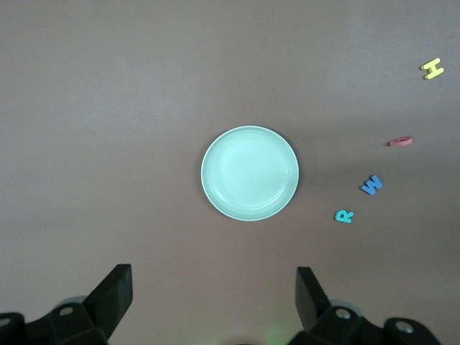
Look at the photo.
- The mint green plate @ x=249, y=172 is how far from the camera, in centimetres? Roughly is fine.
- 59 centimetres
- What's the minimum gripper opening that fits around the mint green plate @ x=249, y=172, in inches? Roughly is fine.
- 8 inches
